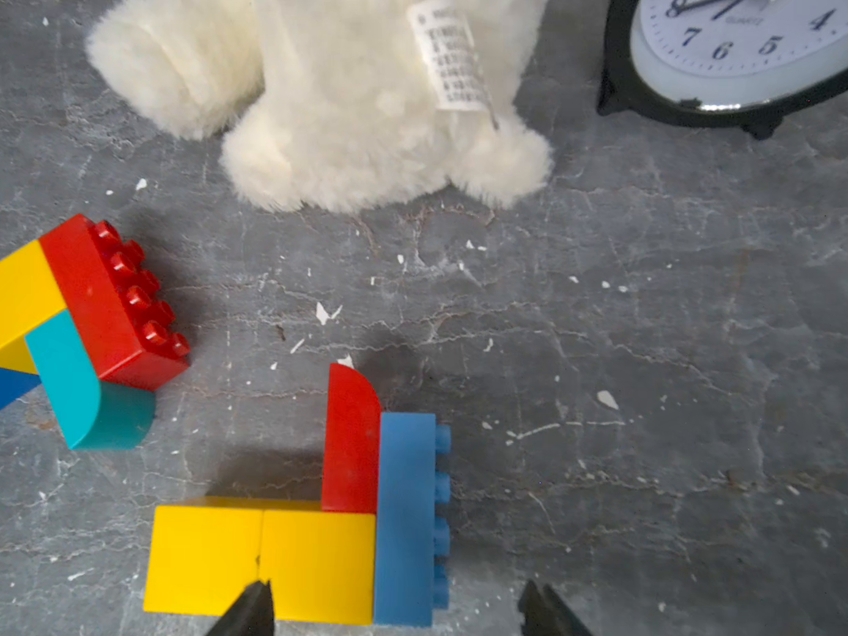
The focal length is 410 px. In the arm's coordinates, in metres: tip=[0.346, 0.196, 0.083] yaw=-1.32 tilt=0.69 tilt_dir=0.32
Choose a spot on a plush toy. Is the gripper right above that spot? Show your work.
Plush toy: pixel (345, 139)
Where the gripper would land: (411, 570)
Offset right in the image ~ -0.020 m
Offset up in the image ~ 0.122 m
Image right, in the arm's axes = (cos(yaw), sin(yaw)) = (cos(-1.32), sin(-1.32)) = (0.248, -0.969)
Image up, in the arm's axes = (-sin(yaw), cos(yaw)) = (0.969, 0.248)
Move = offset right * image right + offset up * image up = -0.020 * (0.248, -0.969) + 0.122 * (0.969, 0.248) = (0.113, 0.050) m
Goal = tip + move = (0.346, 0.196) + (0.113, 0.050) = (0.459, 0.246) m
Length of the move = sqrt(0.113**2 + 0.050**2) = 0.124 m
Lined up (within 0.02 m)? 0.124 >= 0.02, so no
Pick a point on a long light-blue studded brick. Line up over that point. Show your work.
Long light-blue studded brick: pixel (410, 528)
Where the gripper would land: (411, 570)
Offset right in the image ~ 0.000 m
Offset up in the image ~ 0.011 m
Image right, in the arm's axes = (cos(yaw), sin(yaw)) = (cos(-1.32), sin(-1.32)) = (0.248, -0.969)
Image up, in the arm's axes = (-sin(yaw), cos(yaw)) = (0.969, 0.248)
Move = offset right * image right + offset up * image up = 0.000 * (0.248, -0.969) + 0.011 * (0.969, 0.248) = (0.011, 0.003) m
Goal = tip + move = (0.346, 0.196) + (0.011, 0.003) = (0.357, 0.199) m
Length of the move = sqrt(0.011**2 + 0.003**2) = 0.011 m
Lined up before the move (within 0.02 m)? 0.011 < 0.02, so yes
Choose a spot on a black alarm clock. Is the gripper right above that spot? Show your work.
Black alarm clock: pixel (704, 62)
Where the gripper would land: (411, 570)
Offset right in the image ~ 0.117 m
Offset up in the image ~ 0.179 m
Image right, in the arm's axes = (cos(yaw), sin(yaw)) = (cos(-1.32), sin(-1.32)) = (0.248, -0.969)
Image up, in the arm's axes = (-sin(yaw), cos(yaw)) = (0.969, 0.248)
Move = offset right * image right + offset up * image up = 0.117 * (0.248, -0.969) + 0.179 * (0.969, 0.248) = (0.202, -0.069) m
Goal = tip + move = (0.346, 0.196) + (0.202, -0.069) = (0.548, 0.127) m
Length of the move = sqrt(0.202**2 + (-0.069)**2) = 0.213 m
Lined up (within 0.02 m)? 0.213 >= 0.02, so no
